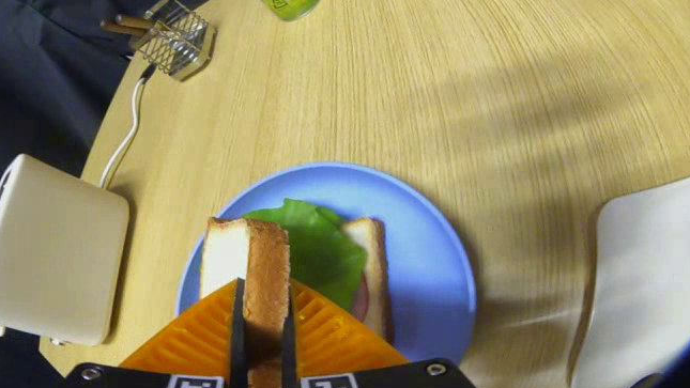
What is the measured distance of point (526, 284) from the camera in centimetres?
17.0

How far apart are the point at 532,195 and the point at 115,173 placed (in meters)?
0.537

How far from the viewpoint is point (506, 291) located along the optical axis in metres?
0.176

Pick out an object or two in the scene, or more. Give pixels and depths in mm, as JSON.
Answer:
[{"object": "blue plate", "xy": [426, 246], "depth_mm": 193}, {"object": "bread slice", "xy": [258, 278], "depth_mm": 126}, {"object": "bottom slice", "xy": [372, 267], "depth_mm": 197}, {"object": "lettuce", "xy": [319, 246], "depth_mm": 205}]

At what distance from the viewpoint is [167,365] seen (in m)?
0.079

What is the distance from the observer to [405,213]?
0.665 ft

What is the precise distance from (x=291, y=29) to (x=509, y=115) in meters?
0.284

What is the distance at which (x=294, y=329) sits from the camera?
4.34 inches

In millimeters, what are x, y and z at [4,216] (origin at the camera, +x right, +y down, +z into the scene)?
(-314, 43, 217)

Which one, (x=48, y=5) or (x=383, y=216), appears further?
(x=48, y=5)

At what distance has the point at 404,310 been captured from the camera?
0.623 feet

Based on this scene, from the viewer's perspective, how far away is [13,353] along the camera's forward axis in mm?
511

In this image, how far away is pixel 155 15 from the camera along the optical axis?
40.0cm

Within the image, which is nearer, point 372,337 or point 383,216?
point 372,337

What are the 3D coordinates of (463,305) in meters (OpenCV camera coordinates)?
(0.063, 0.066, 0.165)

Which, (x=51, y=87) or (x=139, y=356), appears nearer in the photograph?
(x=139, y=356)

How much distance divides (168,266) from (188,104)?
0.834ft

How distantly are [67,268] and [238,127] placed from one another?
0.256 metres
